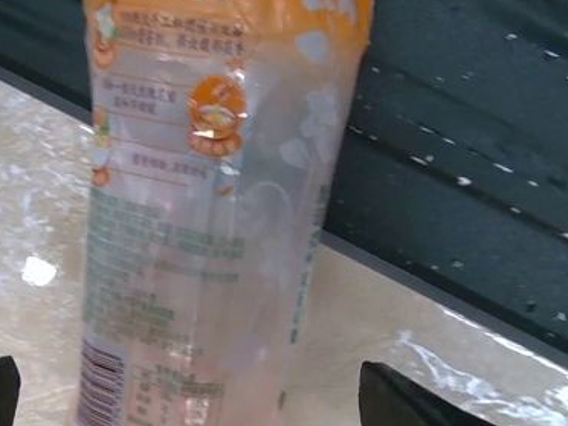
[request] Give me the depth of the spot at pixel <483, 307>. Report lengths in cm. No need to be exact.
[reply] Around 19 centimetres.
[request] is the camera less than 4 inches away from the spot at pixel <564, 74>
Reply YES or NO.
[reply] NO.
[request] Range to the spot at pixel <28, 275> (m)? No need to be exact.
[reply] Around 0.20 metres.
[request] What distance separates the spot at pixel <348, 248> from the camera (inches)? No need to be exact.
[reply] Around 7 inches.
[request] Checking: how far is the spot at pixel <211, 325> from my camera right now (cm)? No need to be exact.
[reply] Around 13 centimetres.
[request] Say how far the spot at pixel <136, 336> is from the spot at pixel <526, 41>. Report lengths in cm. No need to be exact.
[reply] Around 12 centimetres.
